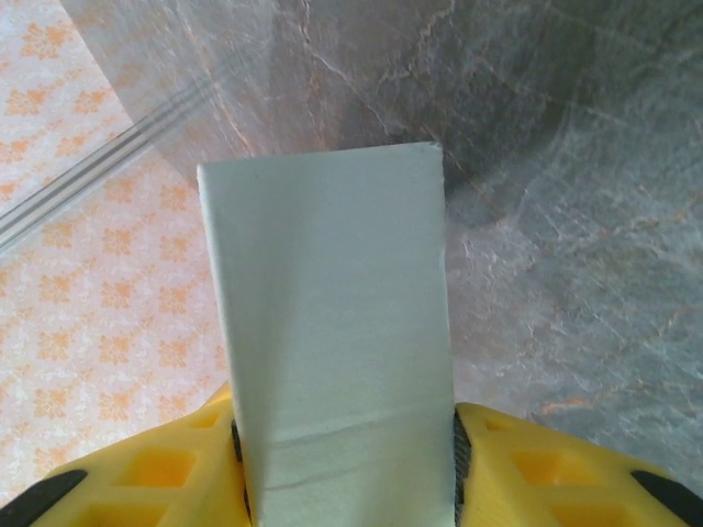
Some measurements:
distance from camera to pixel 665,124?
A) 82 mm
B) 47 mm
C) 27 mm
A
Judge whether pixel 35,440 lies more than 1000 mm away from the camera.
A) No
B) Yes
A
Tell me how far into the scene pixel 53,42 sits, measured from the camera.
A) 73 mm
B) 259 mm
C) 137 mm
D) 490 mm
D
For pixel 234,157 and pixel 349,94, whose distance to the camera is larger?
A) pixel 349,94
B) pixel 234,157
B
Checking: how far is pixel 388,242 from my camera right now?
A) 75 mm
B) 150 mm
C) 302 mm
D) 37 mm
A
Estimate the camera's range to pixel 628,202.
A) 101 mm
B) 161 mm
A
